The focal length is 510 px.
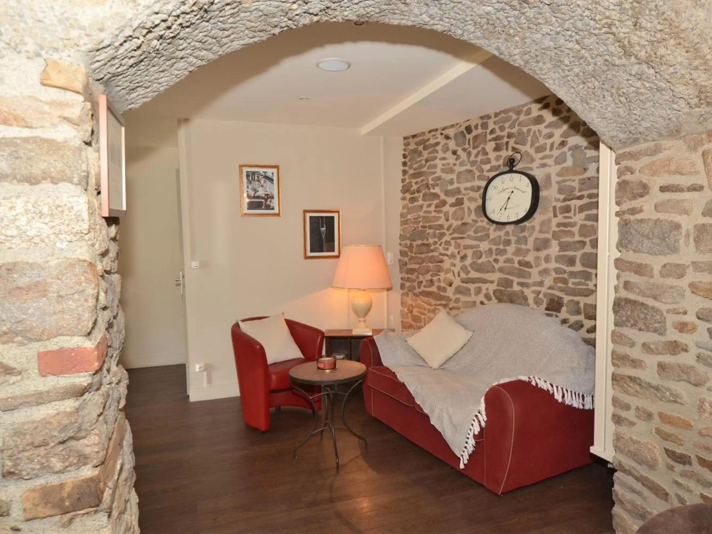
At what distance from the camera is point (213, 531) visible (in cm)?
264

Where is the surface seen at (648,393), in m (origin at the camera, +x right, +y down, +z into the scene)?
(1.32, 0.57, 2.23)

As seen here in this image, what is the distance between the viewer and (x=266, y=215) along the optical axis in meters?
4.94

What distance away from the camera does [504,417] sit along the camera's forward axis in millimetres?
2774

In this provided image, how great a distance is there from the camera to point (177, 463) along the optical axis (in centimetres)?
345

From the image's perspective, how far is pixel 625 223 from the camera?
229cm

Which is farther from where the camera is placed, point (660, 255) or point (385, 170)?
point (385, 170)

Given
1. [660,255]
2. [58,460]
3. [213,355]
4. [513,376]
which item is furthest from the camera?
[213,355]

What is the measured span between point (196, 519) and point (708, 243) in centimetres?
280

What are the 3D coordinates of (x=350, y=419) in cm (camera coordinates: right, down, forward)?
(-4, 126, 416)

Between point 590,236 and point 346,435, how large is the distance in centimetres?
226

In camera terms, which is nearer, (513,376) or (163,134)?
(513,376)

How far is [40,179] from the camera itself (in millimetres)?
1198

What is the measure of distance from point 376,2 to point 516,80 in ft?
6.14

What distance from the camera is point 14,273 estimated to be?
1.19 m

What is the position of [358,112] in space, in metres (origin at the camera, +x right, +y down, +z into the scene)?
(0.02, -1.37, 4.46)

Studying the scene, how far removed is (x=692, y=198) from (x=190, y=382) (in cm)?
426

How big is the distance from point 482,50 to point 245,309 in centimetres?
317

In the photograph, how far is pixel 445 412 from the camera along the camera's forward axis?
3.08 m

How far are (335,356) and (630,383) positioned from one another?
204 centimetres

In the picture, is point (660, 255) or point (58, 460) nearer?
point (58, 460)

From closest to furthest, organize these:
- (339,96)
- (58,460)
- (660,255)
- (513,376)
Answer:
1. (58,460)
2. (660,255)
3. (513,376)
4. (339,96)

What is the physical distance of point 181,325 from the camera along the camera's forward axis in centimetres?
622
